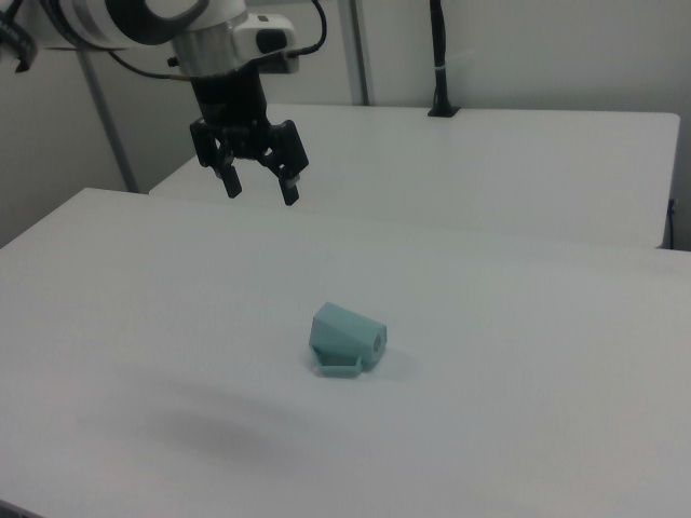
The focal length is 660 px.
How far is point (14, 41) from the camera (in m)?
0.604
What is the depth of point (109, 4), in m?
0.567
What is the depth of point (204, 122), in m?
0.788
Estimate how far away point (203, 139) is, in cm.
79.9
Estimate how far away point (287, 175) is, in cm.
76.3
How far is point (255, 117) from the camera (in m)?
0.732
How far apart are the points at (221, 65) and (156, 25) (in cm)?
10.3
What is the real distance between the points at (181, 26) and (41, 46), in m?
0.143
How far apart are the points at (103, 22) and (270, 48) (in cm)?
17.8
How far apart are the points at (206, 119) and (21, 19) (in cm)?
20.4
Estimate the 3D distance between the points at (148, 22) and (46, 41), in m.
0.126
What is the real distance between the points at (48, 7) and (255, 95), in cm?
21.8
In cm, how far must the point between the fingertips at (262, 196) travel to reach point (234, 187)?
4.4
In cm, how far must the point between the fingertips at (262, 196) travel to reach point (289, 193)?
5.3
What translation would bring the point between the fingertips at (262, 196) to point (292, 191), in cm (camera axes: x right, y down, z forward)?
4.0, -0.2, -4.2
